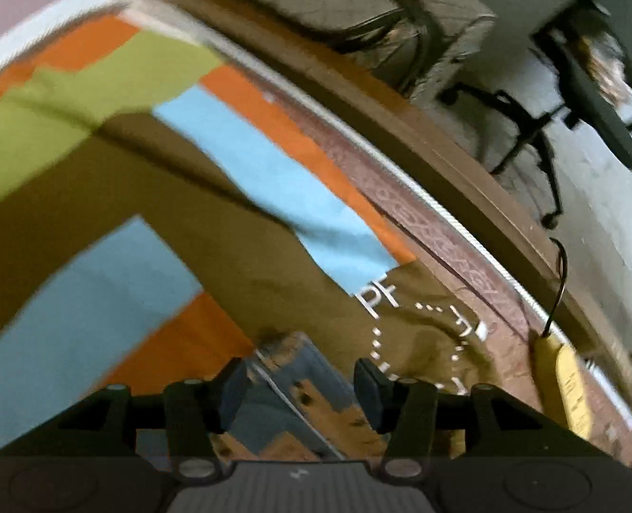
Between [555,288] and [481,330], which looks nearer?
[481,330]

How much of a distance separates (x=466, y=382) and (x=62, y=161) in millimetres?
332

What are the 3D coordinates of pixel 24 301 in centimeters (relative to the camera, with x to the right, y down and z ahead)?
(-16.4, 2.2, 14.8)

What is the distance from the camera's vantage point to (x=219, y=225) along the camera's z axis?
21.4cm

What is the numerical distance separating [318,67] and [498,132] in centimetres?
126.9

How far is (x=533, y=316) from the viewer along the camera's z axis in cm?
36.4

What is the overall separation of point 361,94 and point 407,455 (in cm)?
31.1

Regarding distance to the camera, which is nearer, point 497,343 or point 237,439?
point 237,439

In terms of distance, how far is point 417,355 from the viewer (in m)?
0.248

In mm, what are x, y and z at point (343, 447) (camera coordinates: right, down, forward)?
(18, 114, 190)

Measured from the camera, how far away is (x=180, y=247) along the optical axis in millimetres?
198

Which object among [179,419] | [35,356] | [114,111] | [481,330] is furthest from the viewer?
[481,330]

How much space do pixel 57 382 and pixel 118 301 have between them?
2.37 inches

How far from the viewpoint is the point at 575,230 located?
4.413ft

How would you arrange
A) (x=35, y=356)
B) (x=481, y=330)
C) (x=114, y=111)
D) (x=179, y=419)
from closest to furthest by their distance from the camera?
(x=179, y=419) → (x=35, y=356) → (x=114, y=111) → (x=481, y=330)

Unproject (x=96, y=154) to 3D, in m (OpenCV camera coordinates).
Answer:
(-0.138, -0.068, 0.187)

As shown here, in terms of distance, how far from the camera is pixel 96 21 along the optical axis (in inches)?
8.17

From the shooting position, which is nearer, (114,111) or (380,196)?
(114,111)

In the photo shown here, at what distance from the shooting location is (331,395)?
19.6 cm

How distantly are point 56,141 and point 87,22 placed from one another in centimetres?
14.2

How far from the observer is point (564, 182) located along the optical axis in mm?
1456

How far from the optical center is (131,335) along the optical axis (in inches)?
6.76

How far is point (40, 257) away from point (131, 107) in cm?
10.9
